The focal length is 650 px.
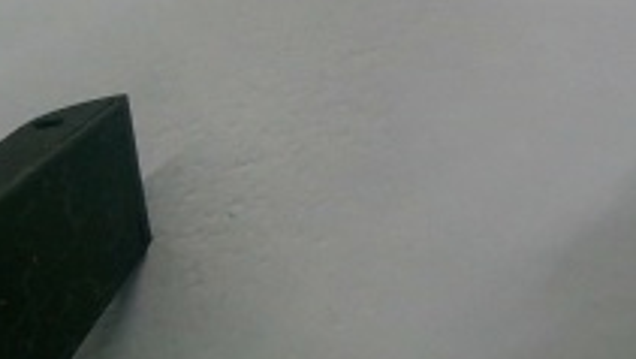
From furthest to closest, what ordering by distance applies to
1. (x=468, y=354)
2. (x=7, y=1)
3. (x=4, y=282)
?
(x=7, y=1) → (x=468, y=354) → (x=4, y=282)

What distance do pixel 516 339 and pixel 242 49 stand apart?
0.210 ft

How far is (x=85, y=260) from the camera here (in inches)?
3.13

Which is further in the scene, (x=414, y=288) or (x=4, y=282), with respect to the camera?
(x=414, y=288)

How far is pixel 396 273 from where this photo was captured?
0.096 m

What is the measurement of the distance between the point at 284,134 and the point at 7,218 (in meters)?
0.046

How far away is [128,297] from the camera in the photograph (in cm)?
9.8

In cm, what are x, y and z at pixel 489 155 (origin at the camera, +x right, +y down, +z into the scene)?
(2.7, -0.4, 10.1)

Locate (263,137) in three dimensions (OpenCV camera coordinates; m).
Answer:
(-0.008, -0.007, 0.106)

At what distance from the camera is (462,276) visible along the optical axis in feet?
0.311

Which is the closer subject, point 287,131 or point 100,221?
point 100,221

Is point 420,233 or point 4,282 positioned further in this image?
point 420,233

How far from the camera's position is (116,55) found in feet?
0.373

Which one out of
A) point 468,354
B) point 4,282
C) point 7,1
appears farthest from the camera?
point 7,1

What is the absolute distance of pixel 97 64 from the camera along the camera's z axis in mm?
113

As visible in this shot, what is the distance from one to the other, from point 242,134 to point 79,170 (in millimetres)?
32

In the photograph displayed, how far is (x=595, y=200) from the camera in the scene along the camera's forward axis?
3.81 inches

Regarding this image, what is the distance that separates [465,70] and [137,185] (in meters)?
0.055

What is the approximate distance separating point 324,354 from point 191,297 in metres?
0.021

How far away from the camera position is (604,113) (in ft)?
0.335

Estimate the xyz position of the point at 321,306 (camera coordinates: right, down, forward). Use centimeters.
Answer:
(0.1, 1.8, 9.5)

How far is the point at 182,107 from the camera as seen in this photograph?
10.9 cm
